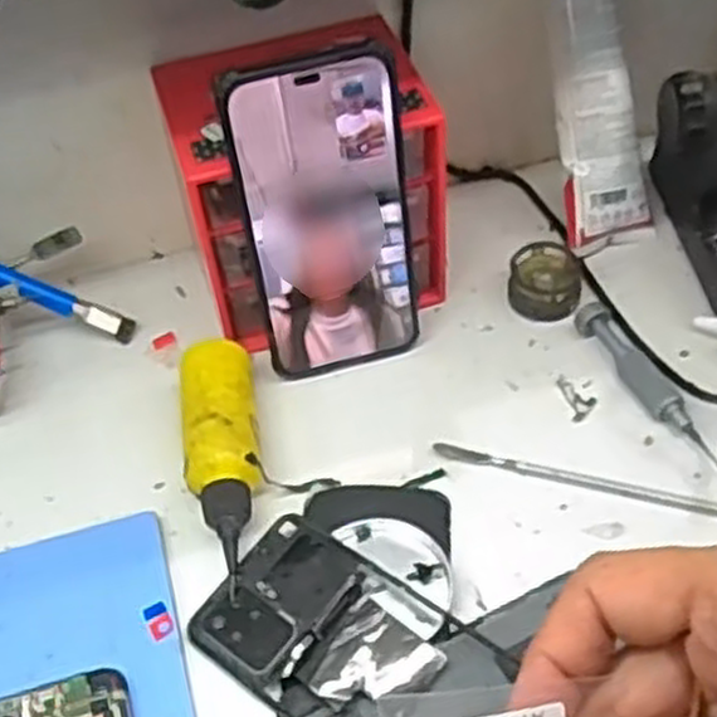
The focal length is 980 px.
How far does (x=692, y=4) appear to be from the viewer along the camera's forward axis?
56.7 cm

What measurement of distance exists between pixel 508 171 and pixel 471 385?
18.0 cm

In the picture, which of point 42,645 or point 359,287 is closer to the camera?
point 42,645

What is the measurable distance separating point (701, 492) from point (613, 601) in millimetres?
224

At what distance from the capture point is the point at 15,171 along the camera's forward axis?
52.5cm

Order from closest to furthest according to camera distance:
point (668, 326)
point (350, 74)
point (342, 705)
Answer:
point (342, 705)
point (350, 74)
point (668, 326)

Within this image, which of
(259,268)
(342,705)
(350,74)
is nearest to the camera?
(342,705)

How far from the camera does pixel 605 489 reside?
45.1 centimetres

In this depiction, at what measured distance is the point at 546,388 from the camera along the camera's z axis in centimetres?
49.4

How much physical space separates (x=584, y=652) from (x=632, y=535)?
0.199m

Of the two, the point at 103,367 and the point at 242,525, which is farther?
the point at 103,367

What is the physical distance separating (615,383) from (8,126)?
0.337 m

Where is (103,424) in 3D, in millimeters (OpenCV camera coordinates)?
(-131, 34, 500)

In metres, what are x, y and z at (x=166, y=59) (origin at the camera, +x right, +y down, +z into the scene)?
(-0.098, -0.153, 0.506)

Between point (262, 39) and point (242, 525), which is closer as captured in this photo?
point (242, 525)

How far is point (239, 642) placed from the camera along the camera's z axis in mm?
401

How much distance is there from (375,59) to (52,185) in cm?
21.2

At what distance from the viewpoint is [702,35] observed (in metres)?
0.573

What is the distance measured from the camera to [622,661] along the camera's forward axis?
251mm

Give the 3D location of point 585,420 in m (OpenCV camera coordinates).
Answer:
(0.111, 0.030, 0.479)

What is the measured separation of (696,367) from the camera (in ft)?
1.634

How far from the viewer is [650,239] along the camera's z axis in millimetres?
564

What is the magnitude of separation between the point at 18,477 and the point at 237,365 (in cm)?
12.1
